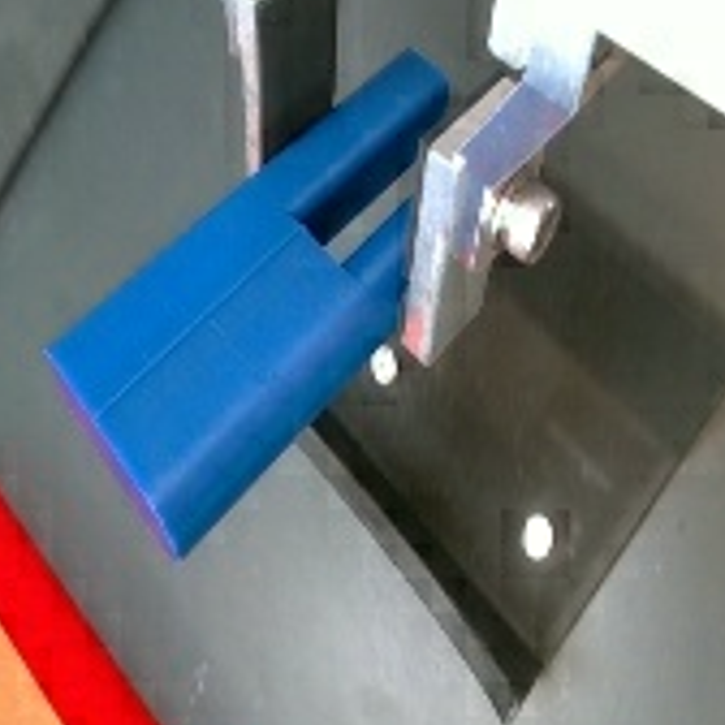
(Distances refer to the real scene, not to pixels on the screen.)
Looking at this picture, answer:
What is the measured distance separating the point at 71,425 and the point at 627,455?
256 millimetres

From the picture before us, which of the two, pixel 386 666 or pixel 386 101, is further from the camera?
pixel 386 666

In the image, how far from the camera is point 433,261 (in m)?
0.122

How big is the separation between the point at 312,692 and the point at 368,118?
0.597 feet

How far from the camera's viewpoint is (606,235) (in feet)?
0.784

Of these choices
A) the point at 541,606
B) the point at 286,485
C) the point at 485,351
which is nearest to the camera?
the point at 541,606

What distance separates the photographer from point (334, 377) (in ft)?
0.436

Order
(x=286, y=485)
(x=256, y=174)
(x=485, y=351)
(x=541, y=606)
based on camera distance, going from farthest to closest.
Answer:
(x=286, y=485)
(x=485, y=351)
(x=541, y=606)
(x=256, y=174)

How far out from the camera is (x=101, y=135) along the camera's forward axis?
355 mm

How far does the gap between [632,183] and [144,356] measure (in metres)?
0.203

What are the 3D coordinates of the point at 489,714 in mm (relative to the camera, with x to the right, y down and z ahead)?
(46, 96, 248)

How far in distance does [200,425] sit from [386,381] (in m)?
0.155

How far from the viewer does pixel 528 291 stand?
10.04 inches

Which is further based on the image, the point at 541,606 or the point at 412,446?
the point at 412,446

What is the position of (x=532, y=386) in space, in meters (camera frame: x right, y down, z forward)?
(0.063, 0.007, 0.255)

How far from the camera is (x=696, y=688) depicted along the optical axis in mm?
229

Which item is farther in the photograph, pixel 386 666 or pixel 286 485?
pixel 286 485

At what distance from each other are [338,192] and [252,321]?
0.036 m

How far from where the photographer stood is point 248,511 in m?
0.292

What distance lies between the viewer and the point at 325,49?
0.151 m

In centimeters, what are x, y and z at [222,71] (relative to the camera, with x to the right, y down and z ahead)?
(-7.0, -10.9, 33.4)

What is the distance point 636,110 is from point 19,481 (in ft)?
1.033

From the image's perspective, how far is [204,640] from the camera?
0.290 metres
